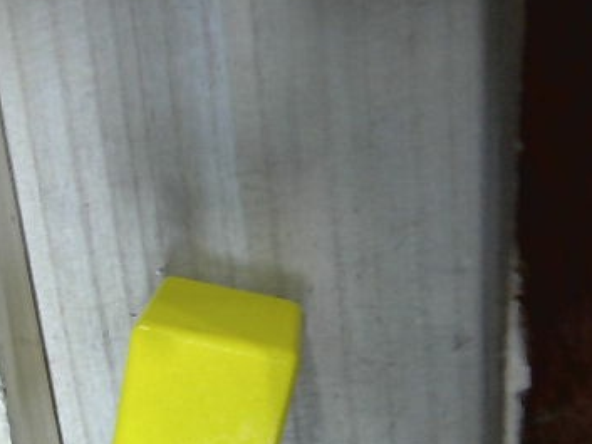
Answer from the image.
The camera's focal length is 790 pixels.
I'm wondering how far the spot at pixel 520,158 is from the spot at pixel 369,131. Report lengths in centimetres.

4.7 centimetres

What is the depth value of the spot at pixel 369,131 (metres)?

0.253 metres

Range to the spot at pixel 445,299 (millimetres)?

265 millimetres

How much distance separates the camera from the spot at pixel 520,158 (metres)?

0.231 metres

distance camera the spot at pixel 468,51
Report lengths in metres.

0.247 metres

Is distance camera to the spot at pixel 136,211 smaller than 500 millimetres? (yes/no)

Yes

